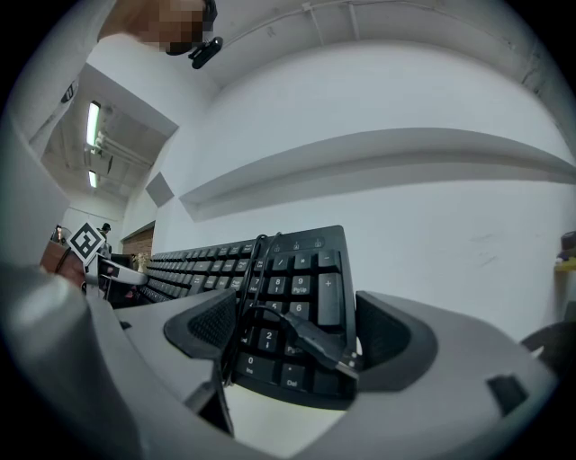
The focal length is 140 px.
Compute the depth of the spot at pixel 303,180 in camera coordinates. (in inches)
Around 23.6 inches.
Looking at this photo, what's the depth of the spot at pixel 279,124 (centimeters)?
The camera is 52.0 centimeters from the spot at pixel 279,124.
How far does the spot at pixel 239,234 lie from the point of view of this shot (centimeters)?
68.4 centimeters or so.
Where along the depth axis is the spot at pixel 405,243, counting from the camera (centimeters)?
39.8 centimeters or so.
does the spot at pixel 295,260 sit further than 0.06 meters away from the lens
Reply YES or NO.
YES
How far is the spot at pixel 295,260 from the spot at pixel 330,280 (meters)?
Best guess: 0.030 meters.
